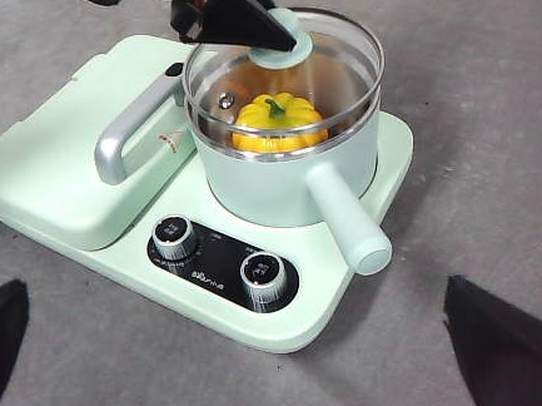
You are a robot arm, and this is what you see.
how far ahead of the gripper tips is the yellow pumpkin at (282, 112) along its axis
A) 0.078 m B) 0.358 m C) 0.216 m D) 0.130 m
=> B) 0.358 m
Exercise: find the lateral displacement from the fingertips to the yellow pumpkin at (282, 112).
A) left: 0.040 m B) right: 0.040 m
=> B) right: 0.040 m
